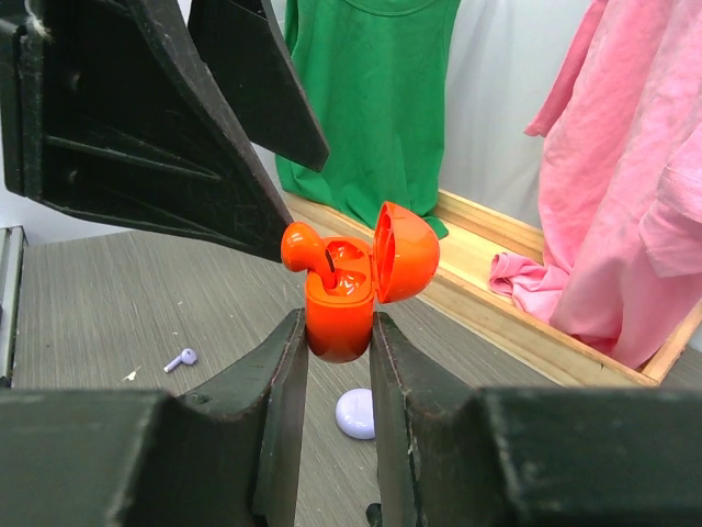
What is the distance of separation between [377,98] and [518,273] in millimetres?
326

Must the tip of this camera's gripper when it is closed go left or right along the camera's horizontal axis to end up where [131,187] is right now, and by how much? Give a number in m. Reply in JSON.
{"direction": "left", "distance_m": 0.066}

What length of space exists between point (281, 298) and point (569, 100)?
0.45m

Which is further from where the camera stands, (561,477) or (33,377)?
(33,377)

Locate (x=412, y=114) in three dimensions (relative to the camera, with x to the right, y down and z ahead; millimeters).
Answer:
(109, -246, 688)

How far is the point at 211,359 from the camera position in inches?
17.60

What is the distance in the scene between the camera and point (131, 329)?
18.75 inches

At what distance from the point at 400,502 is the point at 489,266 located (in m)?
0.61

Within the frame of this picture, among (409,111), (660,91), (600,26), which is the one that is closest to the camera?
(660,91)

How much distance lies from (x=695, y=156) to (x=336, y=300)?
0.26 m

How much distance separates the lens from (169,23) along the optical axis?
10.3cm

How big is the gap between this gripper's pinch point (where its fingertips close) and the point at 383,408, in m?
0.06

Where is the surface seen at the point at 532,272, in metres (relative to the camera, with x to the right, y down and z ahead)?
(0.255, 0.006, 0.585)

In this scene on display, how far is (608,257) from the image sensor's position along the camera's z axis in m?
0.38

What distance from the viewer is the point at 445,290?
20.73 inches

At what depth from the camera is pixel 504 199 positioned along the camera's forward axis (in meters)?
0.76

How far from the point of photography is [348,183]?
0.72m

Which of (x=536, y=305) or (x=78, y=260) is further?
(x=78, y=260)

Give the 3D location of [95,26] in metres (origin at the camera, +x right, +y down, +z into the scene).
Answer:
(-0.062, -0.060, 0.105)

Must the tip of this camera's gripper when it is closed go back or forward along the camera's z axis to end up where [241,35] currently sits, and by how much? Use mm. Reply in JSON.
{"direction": "forward", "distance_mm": 29}

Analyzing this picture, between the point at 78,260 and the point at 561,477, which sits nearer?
the point at 561,477

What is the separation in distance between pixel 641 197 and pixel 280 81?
32.8cm

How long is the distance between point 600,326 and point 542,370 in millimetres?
74

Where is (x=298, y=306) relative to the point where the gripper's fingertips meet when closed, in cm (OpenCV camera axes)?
(-5.5, 3.0, 38.5)

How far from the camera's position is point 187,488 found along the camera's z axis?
0.05 metres

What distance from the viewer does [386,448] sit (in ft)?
0.27

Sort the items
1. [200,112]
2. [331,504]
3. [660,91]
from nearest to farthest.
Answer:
1. [200,112]
2. [331,504]
3. [660,91]
